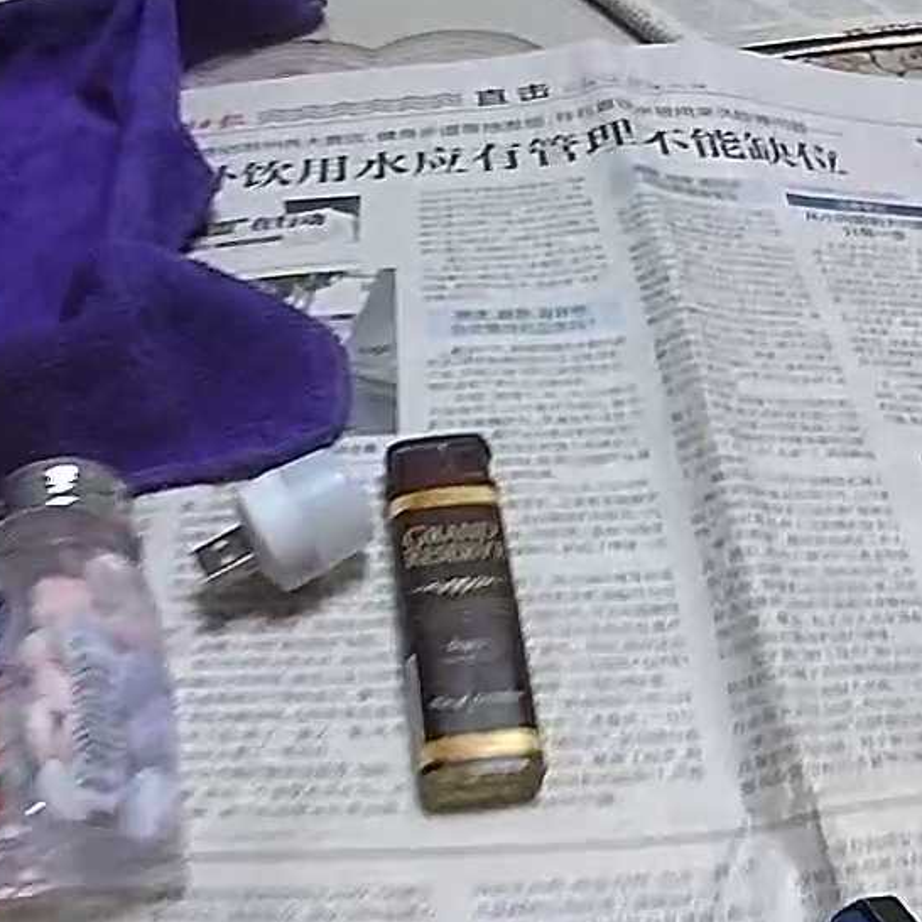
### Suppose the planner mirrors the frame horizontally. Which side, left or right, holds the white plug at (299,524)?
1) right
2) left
1

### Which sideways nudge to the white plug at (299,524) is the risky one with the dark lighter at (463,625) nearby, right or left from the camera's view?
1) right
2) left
1

